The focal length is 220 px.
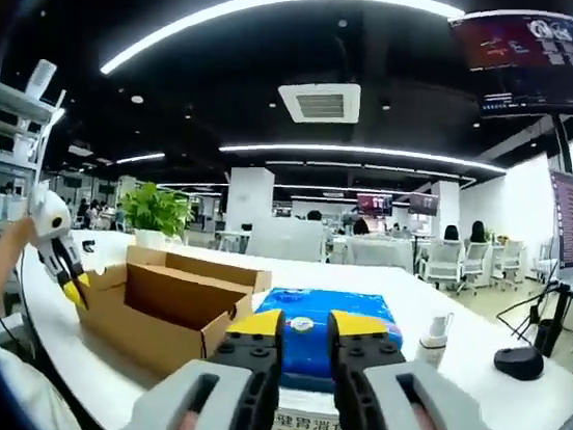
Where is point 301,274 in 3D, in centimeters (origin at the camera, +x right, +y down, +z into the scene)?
(6.2, 25.0, 89.0)

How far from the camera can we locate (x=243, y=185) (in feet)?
16.679

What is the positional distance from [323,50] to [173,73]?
6.156ft

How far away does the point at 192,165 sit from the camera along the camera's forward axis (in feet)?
16.869

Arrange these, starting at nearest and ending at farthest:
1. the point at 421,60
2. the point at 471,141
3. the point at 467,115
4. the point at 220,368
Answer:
the point at 220,368 < the point at 421,60 < the point at 467,115 < the point at 471,141

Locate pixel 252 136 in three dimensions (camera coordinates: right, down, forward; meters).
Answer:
(-0.656, -1.492, 3.959)

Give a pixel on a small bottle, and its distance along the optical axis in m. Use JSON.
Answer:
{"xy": [435, 340], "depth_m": 0.156}

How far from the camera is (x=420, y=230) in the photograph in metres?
3.298

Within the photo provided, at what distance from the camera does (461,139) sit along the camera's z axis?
111.56 inches

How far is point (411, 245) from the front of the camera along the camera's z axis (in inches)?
41.83

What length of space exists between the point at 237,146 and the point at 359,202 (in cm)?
268.3

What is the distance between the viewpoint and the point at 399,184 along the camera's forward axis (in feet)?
15.841

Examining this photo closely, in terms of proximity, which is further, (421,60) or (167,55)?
(167,55)

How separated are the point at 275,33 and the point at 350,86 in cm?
101.0

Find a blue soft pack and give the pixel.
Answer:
(323, 339)

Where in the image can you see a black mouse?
[519,363]

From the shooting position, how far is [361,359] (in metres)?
0.062

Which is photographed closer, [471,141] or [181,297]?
[181,297]

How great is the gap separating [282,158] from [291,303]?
472.7 cm

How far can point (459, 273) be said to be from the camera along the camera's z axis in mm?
2109
